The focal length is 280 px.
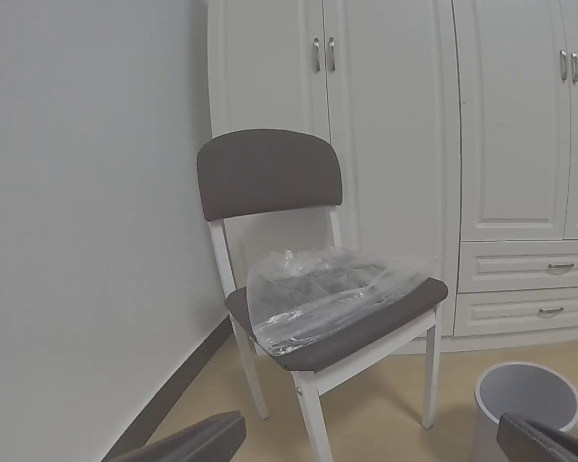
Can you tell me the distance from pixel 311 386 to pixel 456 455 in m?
0.49

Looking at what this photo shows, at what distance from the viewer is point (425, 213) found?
804 millimetres

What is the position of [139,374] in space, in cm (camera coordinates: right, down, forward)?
(-49.4, 41.8, 79.3)

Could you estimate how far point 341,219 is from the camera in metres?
0.89

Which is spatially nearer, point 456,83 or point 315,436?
point 315,436

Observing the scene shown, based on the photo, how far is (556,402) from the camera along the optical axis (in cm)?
34.2

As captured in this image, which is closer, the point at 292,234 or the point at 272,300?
the point at 272,300

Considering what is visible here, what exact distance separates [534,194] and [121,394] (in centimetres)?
141.4

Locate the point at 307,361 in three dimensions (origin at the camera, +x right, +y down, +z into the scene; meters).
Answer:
(0.018, 0.171, 0.348)

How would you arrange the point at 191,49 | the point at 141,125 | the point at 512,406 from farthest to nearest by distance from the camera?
the point at 191,49 > the point at 141,125 > the point at 512,406

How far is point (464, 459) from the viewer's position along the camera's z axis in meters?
0.44

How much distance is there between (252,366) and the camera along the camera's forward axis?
728mm

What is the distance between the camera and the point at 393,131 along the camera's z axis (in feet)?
2.60

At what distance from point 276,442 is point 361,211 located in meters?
0.73

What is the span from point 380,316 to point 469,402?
22.02 inches

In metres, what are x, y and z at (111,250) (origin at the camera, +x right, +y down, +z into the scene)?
(-0.523, 0.039, 0.794)

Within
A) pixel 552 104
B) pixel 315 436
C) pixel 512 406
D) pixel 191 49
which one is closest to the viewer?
pixel 315 436

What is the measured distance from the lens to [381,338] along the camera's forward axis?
1.424ft

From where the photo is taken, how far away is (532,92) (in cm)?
62.6

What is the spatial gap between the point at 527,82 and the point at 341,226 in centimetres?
76.5

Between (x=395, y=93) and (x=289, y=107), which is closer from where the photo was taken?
(x=395, y=93)

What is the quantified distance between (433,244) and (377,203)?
225 millimetres

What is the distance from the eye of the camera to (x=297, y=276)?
580mm
